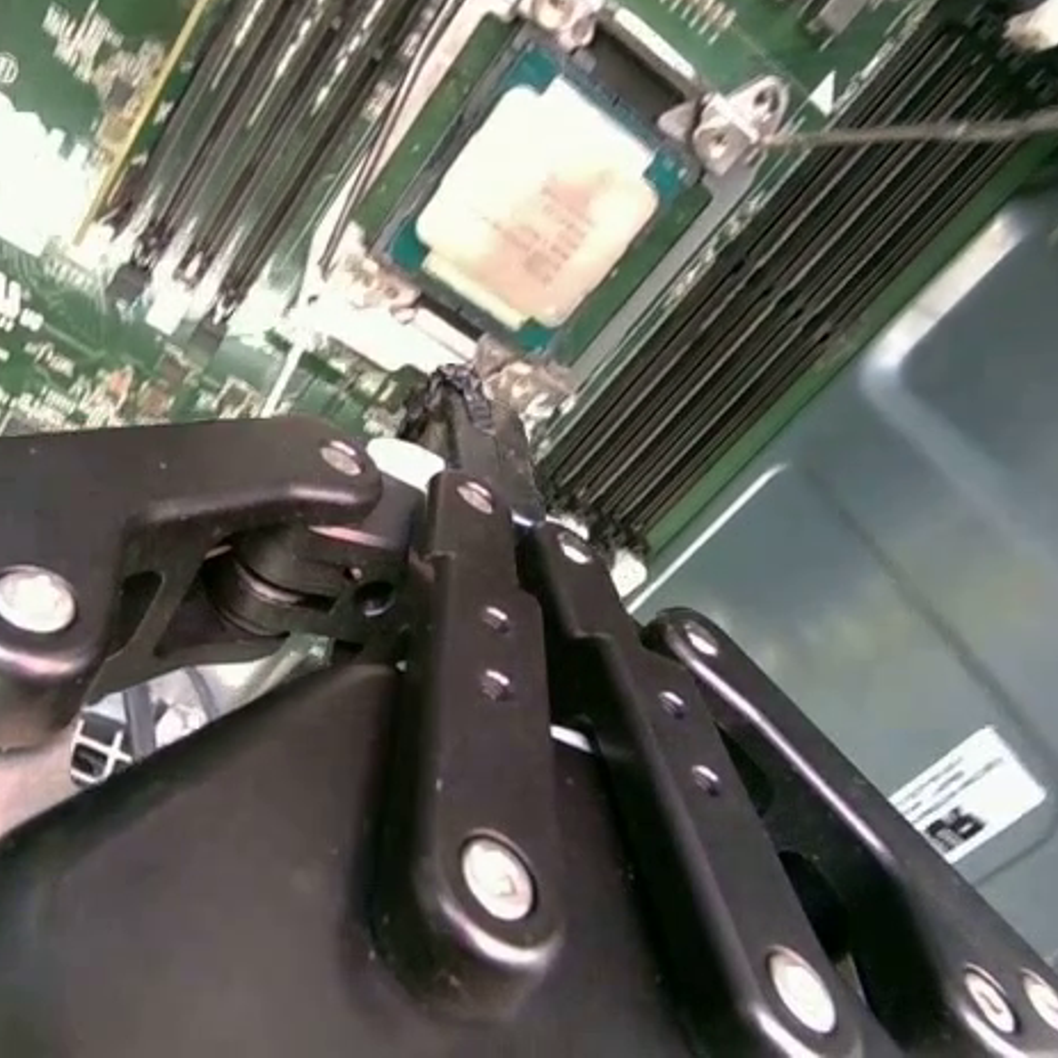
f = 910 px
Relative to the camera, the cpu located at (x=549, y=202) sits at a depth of 20.0cm.
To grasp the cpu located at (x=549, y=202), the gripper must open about 4.4cm.
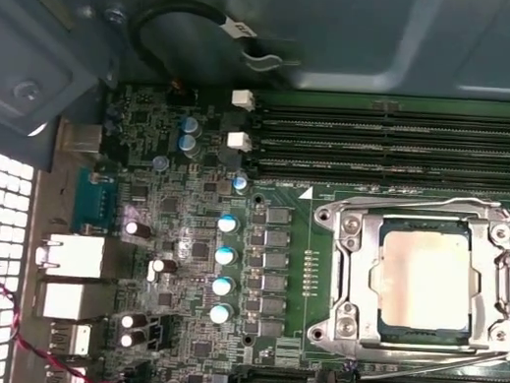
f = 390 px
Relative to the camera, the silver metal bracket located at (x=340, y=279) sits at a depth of 18.1cm.
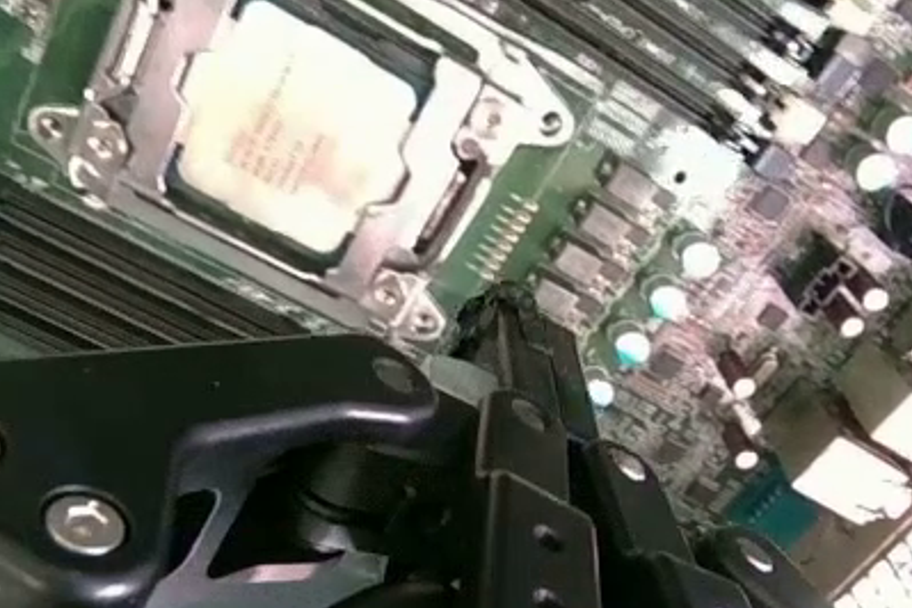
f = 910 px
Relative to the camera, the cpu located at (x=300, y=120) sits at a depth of 19.0cm.
